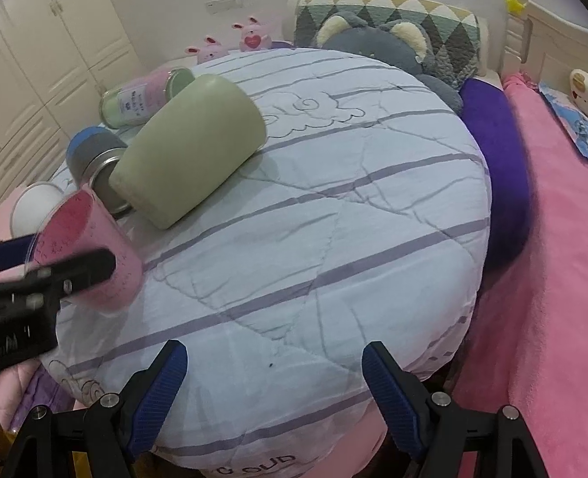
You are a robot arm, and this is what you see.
farthest of the spot at (246, 141) and the spot at (495, 273) = the spot at (495, 273)
depth at the spot at (462, 235) = 6.0in
the spot at (349, 318) distance from lens = 5.2in
